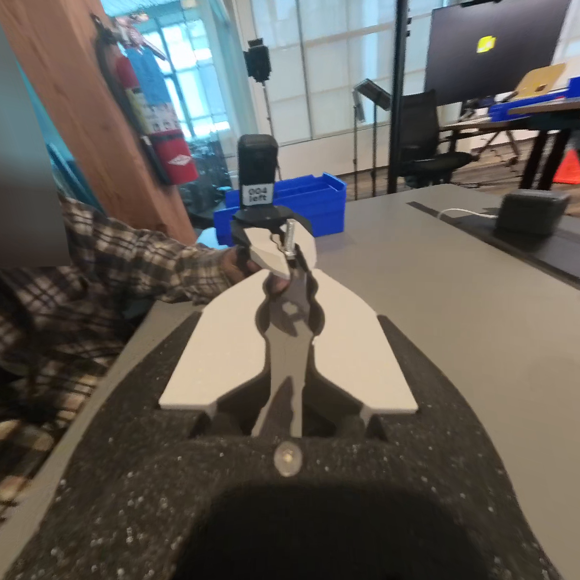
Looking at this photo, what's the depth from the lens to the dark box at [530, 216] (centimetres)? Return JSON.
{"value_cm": 39.9}

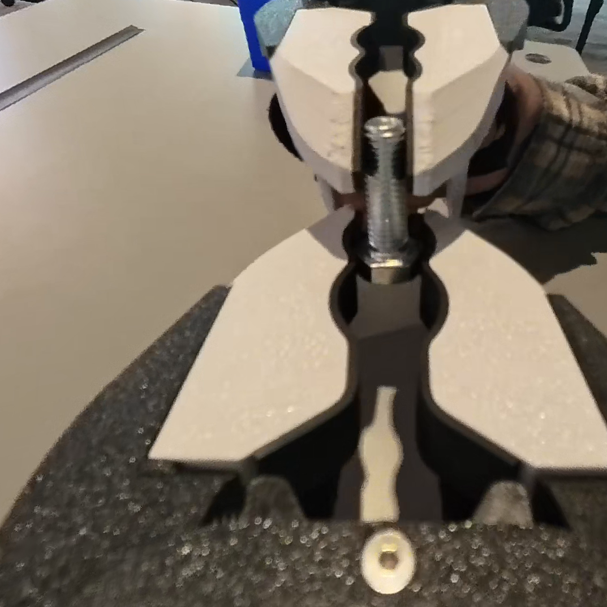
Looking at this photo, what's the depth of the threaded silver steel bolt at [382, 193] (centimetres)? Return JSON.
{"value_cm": 9.9}

